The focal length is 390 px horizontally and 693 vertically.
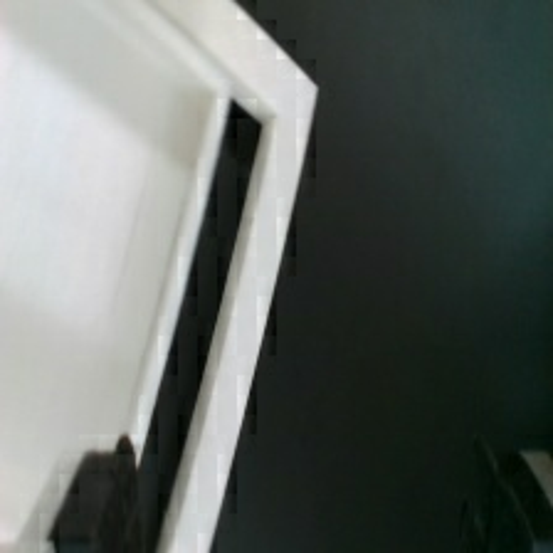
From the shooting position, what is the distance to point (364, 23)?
27.5 centimetres

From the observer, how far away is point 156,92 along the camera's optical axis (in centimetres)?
21.9

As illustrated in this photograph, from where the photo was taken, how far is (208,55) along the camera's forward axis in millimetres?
216

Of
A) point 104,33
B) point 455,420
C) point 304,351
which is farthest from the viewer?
point 455,420

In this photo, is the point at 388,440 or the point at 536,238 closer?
the point at 388,440

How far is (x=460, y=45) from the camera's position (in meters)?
0.305

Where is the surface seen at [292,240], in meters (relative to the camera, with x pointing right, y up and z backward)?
(0.008, 0.012, -0.264)

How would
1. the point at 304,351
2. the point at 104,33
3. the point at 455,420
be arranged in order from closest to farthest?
1. the point at 104,33
2. the point at 304,351
3. the point at 455,420

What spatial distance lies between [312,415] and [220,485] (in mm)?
78

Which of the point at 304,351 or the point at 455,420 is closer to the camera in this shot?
the point at 304,351

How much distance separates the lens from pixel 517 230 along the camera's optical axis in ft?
1.093

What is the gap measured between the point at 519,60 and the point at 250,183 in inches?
9.57

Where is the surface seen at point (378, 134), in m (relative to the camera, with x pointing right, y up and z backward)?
(0.071, 0.056, -0.283)

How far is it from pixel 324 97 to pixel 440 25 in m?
0.104

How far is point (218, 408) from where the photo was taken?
0.220 metres

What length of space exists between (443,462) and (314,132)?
185mm

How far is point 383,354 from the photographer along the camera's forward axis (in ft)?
0.960

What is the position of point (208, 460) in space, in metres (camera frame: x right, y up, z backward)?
(-0.040, -0.060, -0.220)

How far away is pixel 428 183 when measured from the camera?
0.984ft

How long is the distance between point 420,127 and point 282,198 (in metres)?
0.130

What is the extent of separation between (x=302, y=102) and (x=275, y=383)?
10.6cm

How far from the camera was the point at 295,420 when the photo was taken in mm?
270

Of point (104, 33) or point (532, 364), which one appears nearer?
point (104, 33)
